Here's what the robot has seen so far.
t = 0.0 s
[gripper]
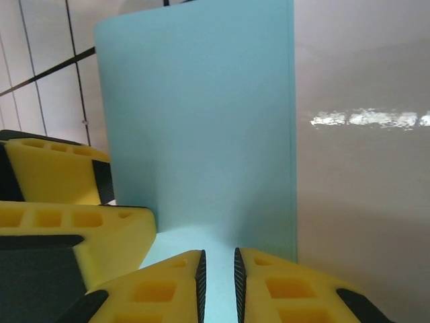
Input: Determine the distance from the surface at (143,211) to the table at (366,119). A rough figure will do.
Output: 3 in
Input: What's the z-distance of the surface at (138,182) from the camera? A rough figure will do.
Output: 5 in
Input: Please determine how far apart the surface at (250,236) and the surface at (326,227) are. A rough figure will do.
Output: 1 in
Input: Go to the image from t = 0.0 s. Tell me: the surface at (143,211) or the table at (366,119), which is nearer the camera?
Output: the table at (366,119)
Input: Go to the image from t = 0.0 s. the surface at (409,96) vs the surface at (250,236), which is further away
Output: the surface at (250,236)
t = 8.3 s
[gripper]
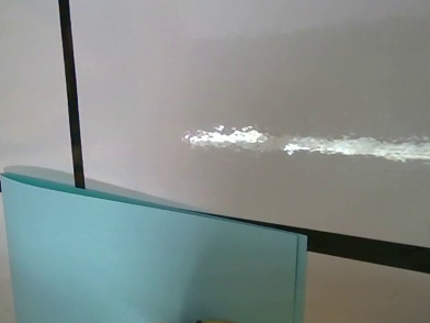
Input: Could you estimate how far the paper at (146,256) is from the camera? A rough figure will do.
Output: 4 in
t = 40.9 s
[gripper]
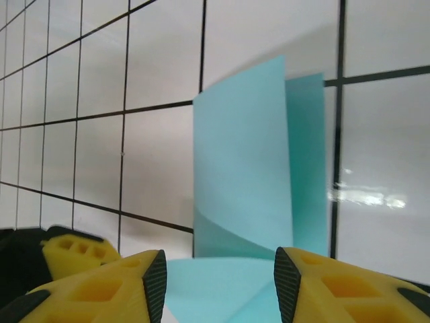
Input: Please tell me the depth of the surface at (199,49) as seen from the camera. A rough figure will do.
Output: 8 in
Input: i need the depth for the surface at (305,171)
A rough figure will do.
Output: 6 in
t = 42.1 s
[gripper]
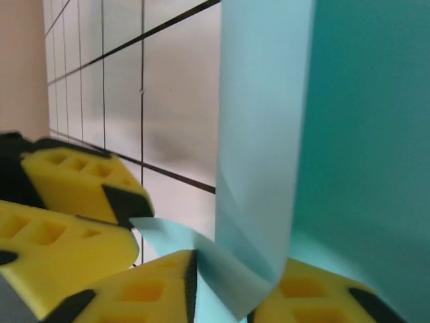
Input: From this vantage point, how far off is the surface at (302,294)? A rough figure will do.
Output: 3 in
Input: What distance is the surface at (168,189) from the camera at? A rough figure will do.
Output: 7 in
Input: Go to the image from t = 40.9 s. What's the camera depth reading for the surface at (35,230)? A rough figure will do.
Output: 7 in
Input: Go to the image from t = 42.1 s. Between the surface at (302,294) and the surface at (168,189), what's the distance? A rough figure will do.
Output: 5 in
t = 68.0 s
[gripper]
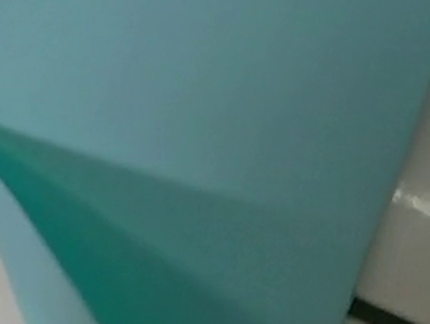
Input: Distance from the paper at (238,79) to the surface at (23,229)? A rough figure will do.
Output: 2 in
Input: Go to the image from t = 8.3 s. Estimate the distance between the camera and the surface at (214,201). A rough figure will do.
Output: 3 in
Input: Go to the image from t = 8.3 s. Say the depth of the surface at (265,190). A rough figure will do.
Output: 3 in
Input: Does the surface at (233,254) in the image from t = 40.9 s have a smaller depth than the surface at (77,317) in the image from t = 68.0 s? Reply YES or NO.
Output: NO
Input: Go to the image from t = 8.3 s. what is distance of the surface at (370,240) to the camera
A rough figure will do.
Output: 3 in
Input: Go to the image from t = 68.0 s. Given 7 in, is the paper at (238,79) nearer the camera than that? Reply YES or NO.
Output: YES
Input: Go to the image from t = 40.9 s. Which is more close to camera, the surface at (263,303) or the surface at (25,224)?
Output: the surface at (263,303)
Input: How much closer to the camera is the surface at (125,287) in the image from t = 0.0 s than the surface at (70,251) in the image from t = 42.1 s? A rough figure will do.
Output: 1 in
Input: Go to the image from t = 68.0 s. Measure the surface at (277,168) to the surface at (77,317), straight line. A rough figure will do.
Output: 2 in
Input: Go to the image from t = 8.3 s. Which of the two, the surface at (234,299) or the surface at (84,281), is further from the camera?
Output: the surface at (84,281)
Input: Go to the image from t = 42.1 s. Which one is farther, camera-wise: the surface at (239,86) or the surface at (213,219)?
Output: the surface at (213,219)
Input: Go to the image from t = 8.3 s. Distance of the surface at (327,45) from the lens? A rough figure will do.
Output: 3 in
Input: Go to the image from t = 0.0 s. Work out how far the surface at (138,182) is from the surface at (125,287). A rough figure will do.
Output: 3 in
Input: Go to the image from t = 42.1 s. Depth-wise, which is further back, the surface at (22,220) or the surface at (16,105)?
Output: the surface at (16,105)
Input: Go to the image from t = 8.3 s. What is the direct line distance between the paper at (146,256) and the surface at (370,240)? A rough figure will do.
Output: 2 in
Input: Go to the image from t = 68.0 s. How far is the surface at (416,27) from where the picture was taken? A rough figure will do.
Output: 5 in
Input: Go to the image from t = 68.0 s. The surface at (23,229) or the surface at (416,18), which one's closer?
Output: the surface at (416,18)
